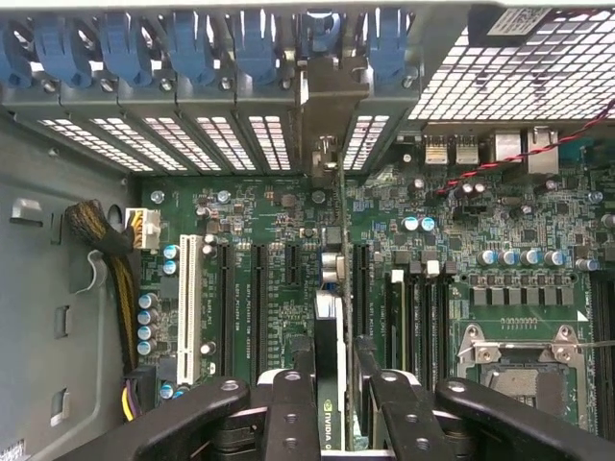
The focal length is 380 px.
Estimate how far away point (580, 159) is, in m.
0.231
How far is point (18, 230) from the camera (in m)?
0.146
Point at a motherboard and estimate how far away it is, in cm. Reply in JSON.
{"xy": [473, 279], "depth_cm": 22.7}
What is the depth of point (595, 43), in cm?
12.8
